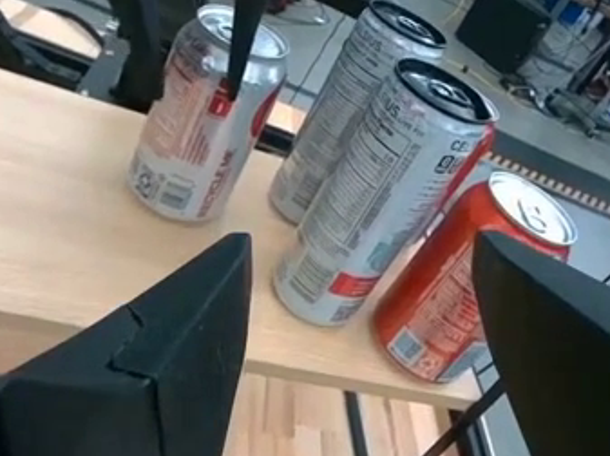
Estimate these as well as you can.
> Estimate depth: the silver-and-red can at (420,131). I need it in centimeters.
Roughly 28.5cm.
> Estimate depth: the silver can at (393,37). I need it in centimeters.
Roughly 36.0cm.
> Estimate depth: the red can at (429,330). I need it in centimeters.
Roughly 33.1cm.
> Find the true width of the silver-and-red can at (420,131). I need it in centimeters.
About 5.4cm.
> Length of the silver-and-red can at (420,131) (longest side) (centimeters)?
About 16.1cm.
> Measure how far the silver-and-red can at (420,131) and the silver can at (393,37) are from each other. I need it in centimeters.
I'd say 9.6cm.
